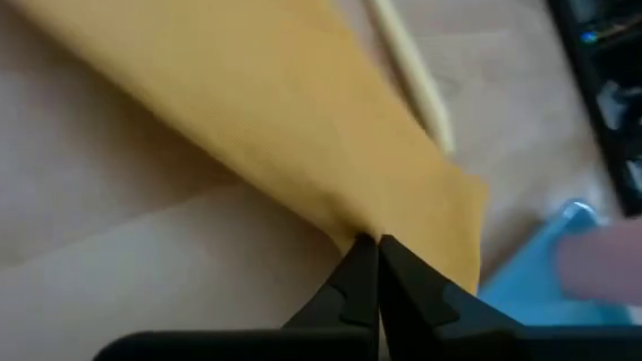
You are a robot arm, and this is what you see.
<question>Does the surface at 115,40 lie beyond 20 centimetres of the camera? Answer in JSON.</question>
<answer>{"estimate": false}</answer>
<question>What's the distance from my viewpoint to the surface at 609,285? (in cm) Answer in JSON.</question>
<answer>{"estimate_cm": 26.9}</answer>
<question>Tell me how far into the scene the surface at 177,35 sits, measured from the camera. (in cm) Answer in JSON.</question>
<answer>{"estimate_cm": 12.2}</answer>
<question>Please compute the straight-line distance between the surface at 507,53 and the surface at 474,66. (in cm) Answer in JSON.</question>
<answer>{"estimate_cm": 9.1}</answer>
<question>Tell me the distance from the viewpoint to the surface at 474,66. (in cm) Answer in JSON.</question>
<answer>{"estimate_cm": 29.9}</answer>
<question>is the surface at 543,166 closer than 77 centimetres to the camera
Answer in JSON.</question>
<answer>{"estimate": true}</answer>
